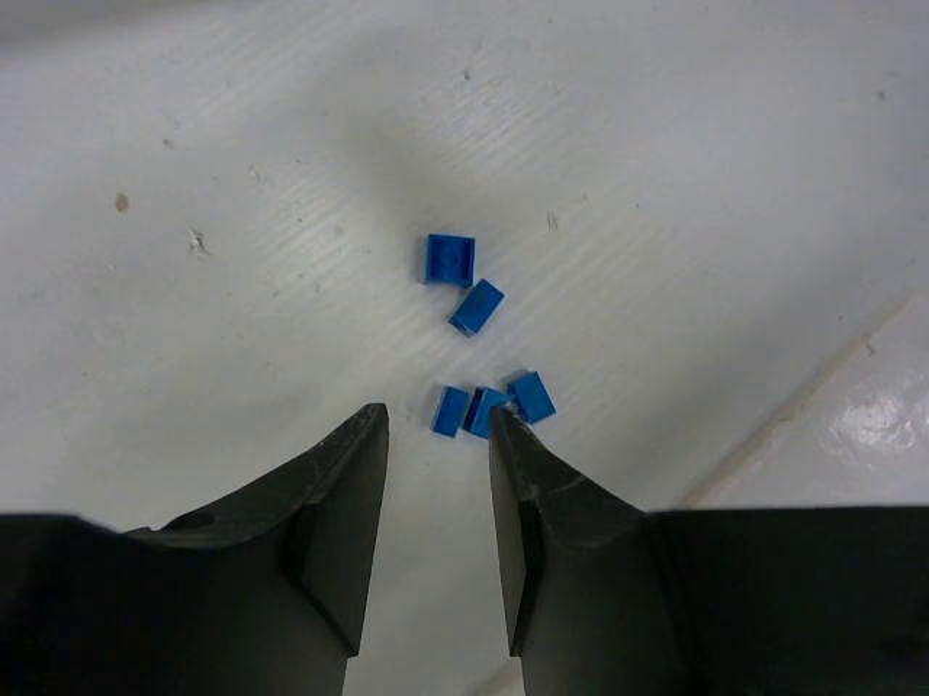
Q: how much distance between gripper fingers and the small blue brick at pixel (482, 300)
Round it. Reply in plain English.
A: Measured at the fingertips, my distance to the small blue brick at pixel (482, 300) is 0.05 metres.
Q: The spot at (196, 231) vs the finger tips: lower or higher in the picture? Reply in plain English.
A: In the picture, the spot at (196, 231) appears higher than the finger tips.
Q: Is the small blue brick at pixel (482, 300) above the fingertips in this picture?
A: Yes.
